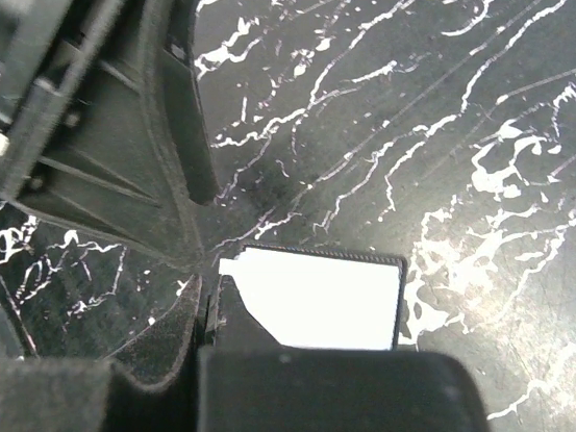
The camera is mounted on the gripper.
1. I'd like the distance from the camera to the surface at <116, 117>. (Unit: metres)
0.158 metres
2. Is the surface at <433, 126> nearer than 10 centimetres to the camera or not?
No
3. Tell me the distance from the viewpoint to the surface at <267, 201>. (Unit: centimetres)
29.5 centimetres
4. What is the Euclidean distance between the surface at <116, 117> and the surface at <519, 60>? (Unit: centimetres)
22.8 centimetres
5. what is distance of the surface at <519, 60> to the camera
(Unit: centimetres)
27.2 centimetres
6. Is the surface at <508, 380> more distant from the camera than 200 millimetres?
Yes
